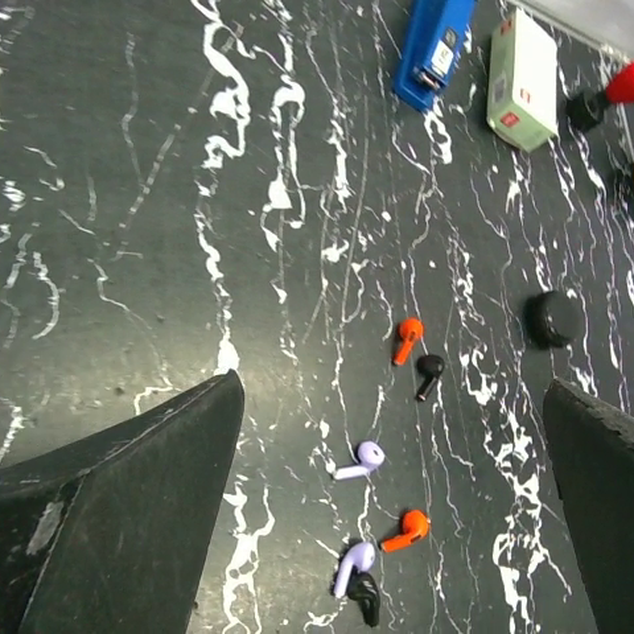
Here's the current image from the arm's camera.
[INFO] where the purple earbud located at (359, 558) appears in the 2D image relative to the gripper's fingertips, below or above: Below
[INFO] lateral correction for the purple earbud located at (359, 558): Left
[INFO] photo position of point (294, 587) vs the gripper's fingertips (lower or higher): Lower
